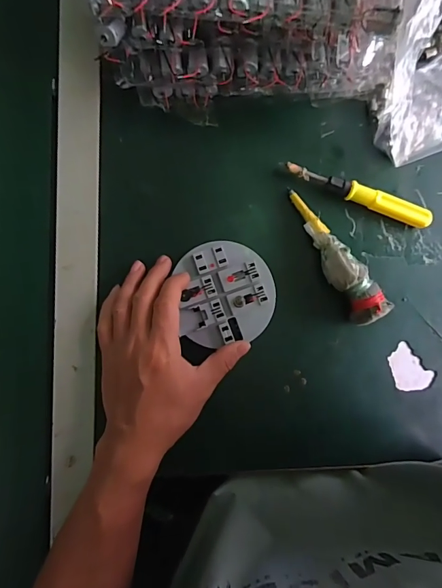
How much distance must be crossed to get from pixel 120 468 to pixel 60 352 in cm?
12.5

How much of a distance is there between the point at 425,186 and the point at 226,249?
23.3 centimetres

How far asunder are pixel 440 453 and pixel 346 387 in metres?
0.119

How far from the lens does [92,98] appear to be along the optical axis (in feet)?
1.228

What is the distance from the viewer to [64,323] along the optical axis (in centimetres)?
36.6

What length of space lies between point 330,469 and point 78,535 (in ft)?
0.832

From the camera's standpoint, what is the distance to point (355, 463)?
1.311ft

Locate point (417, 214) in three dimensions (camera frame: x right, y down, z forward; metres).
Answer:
(0.202, -0.082, 0.388)

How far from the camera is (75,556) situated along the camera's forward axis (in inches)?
11.99

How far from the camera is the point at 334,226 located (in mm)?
396

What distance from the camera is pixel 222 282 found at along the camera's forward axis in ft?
1.190

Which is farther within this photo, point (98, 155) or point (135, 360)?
point (98, 155)

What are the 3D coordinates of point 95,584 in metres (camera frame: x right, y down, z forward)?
(-0.098, 0.227, 0.294)

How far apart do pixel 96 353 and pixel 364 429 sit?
286mm

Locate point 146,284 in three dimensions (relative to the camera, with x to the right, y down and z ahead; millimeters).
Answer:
(-69, -9, 350)

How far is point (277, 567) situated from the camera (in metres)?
0.283

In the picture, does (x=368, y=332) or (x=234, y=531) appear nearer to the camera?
(x=234, y=531)

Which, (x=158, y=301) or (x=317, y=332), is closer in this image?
(x=158, y=301)

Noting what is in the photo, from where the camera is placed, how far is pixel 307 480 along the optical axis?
1.315 ft

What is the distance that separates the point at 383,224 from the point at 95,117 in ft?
1.035

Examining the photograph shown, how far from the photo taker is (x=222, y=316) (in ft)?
1.184
